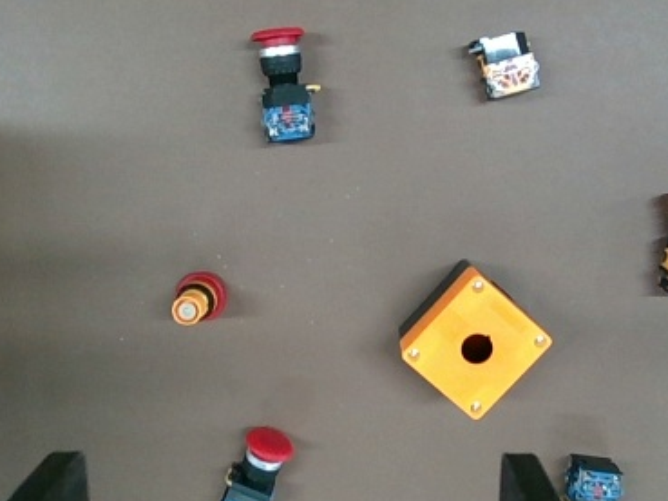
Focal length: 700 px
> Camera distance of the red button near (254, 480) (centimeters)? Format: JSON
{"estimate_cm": 53.7}
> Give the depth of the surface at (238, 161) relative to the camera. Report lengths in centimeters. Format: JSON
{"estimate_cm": 52.1}
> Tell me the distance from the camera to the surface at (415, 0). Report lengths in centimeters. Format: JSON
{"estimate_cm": 49.6}
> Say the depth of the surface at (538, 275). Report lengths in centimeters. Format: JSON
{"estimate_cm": 52.8}
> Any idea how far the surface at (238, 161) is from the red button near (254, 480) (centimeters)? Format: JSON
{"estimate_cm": 24.1}
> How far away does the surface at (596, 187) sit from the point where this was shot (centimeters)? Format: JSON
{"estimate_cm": 51.4}
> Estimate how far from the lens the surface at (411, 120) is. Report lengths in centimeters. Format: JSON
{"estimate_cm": 51.1}
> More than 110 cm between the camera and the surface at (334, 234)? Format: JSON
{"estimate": false}
